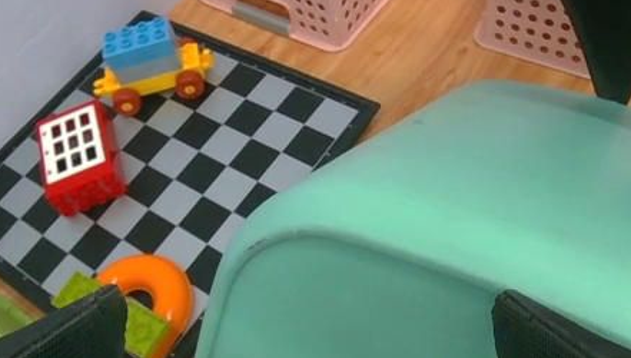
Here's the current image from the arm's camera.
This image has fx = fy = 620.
In this image, which is closer: pixel <361, 212> or pixel <3, 199>? Tell me briefly. Closer: pixel <361, 212>
Compare pixel <316, 301> with pixel <510, 40>: which one is closer to the camera? Tell me briefly. Looks like pixel <316, 301>.
Please tell me the depth of pixel <356, 70> as seen from the camera. Give it in centimetres. Tell me briefly. About 62.3 cm from the camera.
